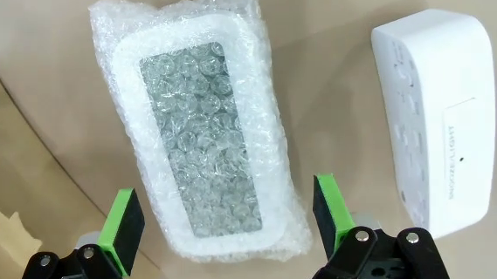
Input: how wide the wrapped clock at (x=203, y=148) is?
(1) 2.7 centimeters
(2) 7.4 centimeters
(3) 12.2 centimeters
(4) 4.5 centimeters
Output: 2
